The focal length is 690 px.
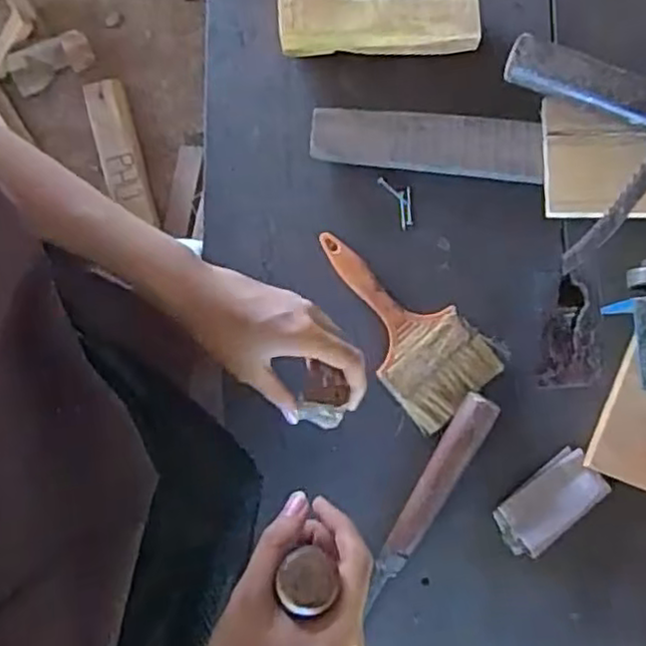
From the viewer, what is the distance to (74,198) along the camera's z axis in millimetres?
425

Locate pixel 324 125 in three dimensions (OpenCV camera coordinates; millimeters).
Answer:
(3, -177, 612)

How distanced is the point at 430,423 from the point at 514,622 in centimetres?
18.3

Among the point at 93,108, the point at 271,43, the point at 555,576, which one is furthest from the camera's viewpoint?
the point at 93,108

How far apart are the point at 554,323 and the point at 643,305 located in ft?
0.81

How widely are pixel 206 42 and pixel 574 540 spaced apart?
21.93 inches

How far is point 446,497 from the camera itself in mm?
575

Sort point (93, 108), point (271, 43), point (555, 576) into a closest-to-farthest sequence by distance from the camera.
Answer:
point (555, 576) < point (271, 43) < point (93, 108)

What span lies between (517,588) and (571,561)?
5.2 centimetres

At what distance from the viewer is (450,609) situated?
588 millimetres

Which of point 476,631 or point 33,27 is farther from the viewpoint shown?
point 33,27

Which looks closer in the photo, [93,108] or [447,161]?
[447,161]

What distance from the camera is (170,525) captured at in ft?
1.37

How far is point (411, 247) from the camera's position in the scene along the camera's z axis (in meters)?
0.61

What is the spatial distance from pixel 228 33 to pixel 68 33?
0.89 m

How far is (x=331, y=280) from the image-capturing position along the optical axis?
61.8cm

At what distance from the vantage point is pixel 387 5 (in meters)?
0.58

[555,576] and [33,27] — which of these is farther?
[33,27]

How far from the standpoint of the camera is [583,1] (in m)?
0.66

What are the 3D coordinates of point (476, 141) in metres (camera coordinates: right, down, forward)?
(0.136, -0.162, 0.596)

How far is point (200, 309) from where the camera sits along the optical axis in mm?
446

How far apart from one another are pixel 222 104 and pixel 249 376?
289mm

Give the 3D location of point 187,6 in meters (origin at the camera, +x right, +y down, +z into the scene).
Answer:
(-0.274, -0.653, 1.434)
